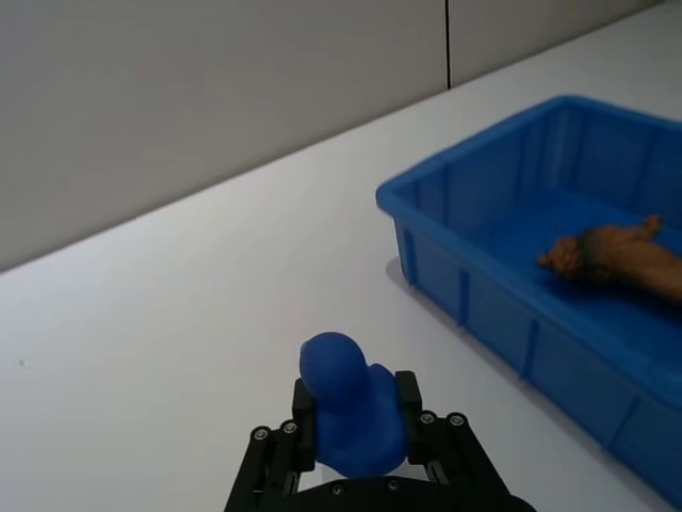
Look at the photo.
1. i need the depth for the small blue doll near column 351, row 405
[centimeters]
Around 15.1 cm.
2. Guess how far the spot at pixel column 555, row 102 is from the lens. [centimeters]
Approximately 29.2 cm.
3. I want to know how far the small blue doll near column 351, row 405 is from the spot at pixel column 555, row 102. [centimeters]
Roughly 25.8 cm in a straight line.
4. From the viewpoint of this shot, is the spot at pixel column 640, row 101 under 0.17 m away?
No.
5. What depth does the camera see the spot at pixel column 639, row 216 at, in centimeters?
The spot at pixel column 639, row 216 sits about 28.8 cm away.
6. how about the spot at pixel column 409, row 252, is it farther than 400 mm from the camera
No.
